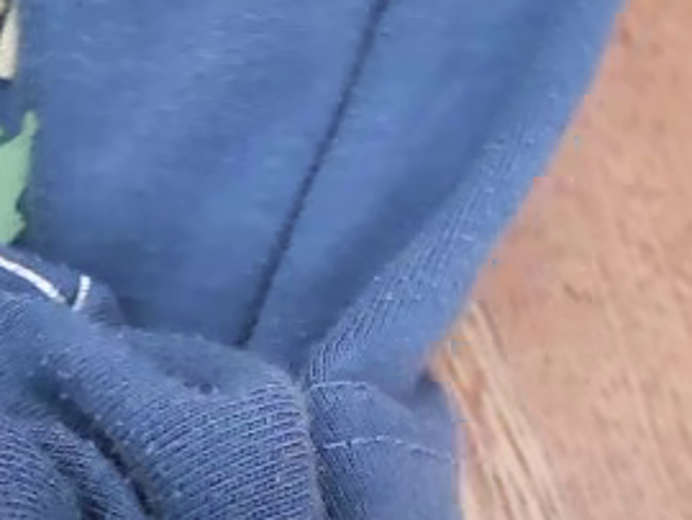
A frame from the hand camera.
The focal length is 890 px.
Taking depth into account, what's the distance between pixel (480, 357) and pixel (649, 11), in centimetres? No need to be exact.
8 cm.

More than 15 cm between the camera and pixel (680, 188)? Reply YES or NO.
YES.

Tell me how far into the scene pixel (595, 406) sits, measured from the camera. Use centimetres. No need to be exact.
18 cm.

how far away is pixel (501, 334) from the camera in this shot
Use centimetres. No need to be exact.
18 cm.

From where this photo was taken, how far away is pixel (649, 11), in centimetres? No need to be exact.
20 cm.

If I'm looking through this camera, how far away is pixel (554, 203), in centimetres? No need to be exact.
19 cm.

